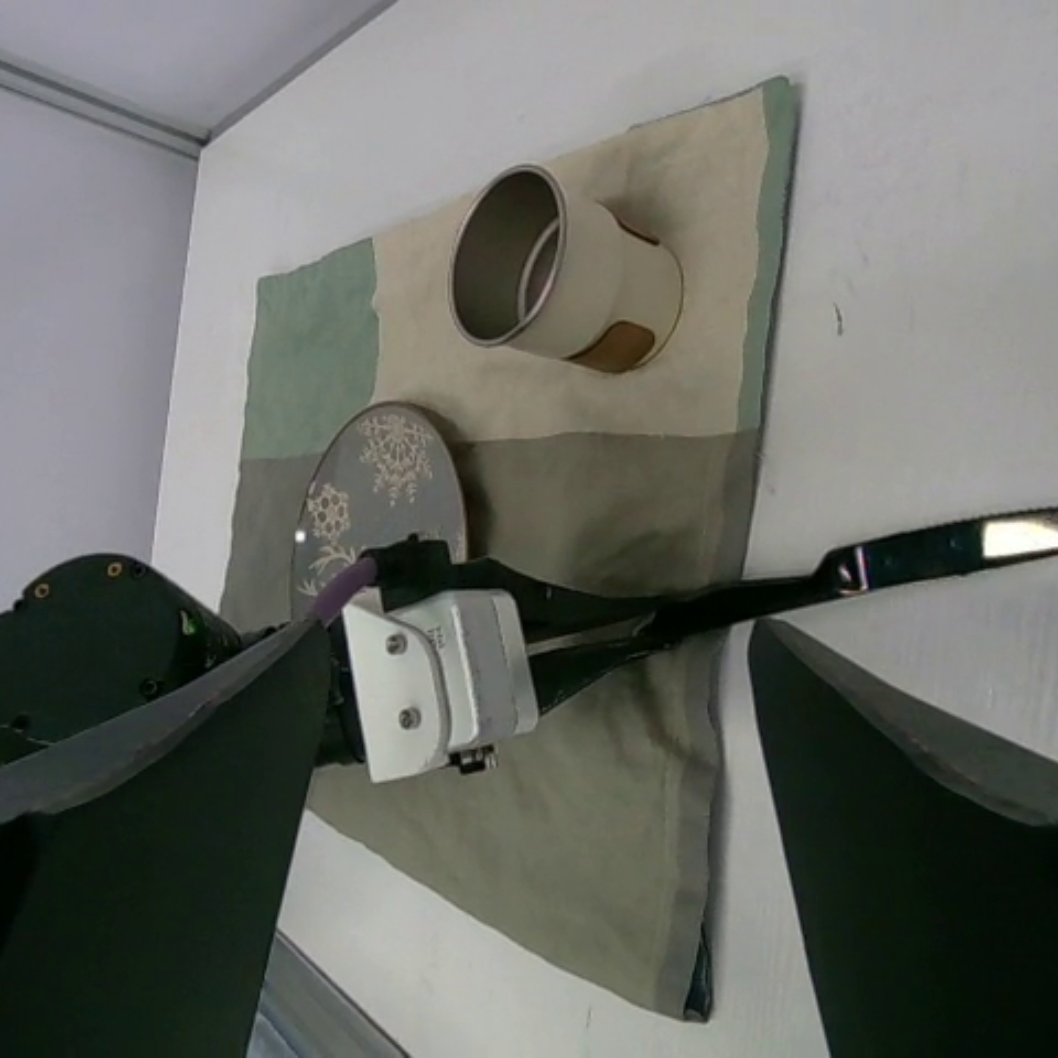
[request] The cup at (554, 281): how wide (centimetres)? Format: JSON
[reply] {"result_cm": 6.7}
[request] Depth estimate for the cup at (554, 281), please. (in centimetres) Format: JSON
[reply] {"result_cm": 34.2}
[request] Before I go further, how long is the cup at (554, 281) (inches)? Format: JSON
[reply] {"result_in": 4.2}
